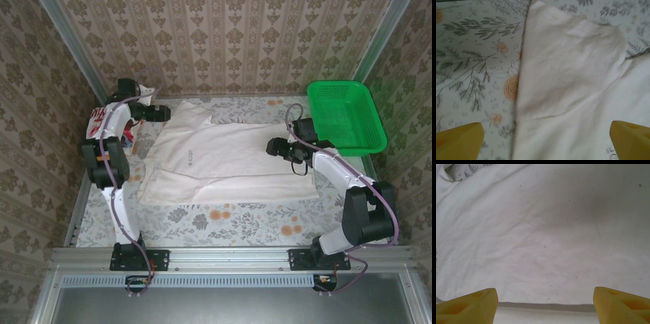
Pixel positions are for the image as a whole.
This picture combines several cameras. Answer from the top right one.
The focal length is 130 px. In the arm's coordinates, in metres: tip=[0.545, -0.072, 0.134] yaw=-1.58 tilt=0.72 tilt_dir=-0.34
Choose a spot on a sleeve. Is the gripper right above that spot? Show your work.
Sleeve: pixel (569, 66)
Where the gripper would land: (526, 118)
Error right in the image ≈ 0.073 m
Error up in the image ≈ 0.086 m
Image right, in the arm's axes = (cos(yaw), sin(yaw)) = (cos(-1.58), sin(-1.58)) = (-0.009, -1.000)
Image up, in the arm's axes = (-sin(yaw), cos(yaw)) = (1.000, -0.009)
Move = error right × image right + error up × image up = 0.073 × (-0.009, -1.000) + 0.086 × (1.000, -0.009) = (0.085, -0.074) m
Target = tip + move = (0.545, -0.072) + (0.085, -0.074) = (0.630, -0.146) m
Distance to move = √(0.085² + (-0.074)²) = 0.113 m
Lined up (within 0.02 m)? 0.113 ≥ 0.02, so no
